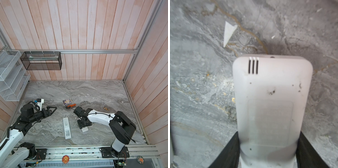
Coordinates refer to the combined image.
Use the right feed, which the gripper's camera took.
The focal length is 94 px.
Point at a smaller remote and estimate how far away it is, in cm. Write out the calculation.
Pixel: (272, 101)
Edge pixels: (236, 111), (304, 111)
Span in pixels = 304 - 236 = 68 px
Physical span ≈ 5.1 cm
Distance = focal length · physical span / span in pixels = 94 · 5.1 / 68 = 7.0 cm
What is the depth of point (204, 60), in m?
0.088
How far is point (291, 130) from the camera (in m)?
0.073
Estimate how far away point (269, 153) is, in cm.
8.1
